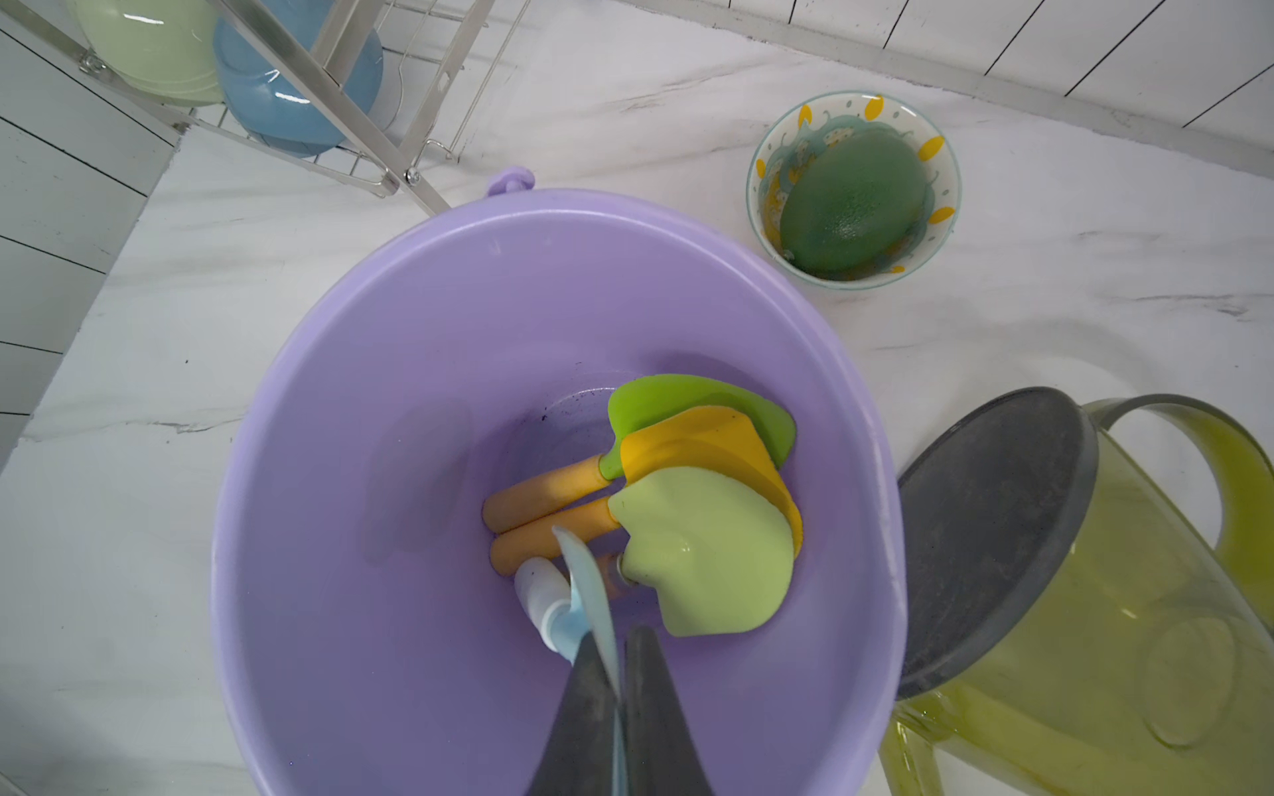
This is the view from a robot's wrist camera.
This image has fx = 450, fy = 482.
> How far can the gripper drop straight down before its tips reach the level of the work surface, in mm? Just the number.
209
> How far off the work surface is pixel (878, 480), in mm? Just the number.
181
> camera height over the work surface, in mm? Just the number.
311
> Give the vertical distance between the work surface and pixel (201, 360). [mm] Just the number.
0
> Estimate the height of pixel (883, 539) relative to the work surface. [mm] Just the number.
181
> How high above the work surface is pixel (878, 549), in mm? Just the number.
180
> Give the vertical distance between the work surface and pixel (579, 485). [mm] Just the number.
67
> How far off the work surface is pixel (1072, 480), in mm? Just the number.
110
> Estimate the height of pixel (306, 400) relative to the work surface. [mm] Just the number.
171
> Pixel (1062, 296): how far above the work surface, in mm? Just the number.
0
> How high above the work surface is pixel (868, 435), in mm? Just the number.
181
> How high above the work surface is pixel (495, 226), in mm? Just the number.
178
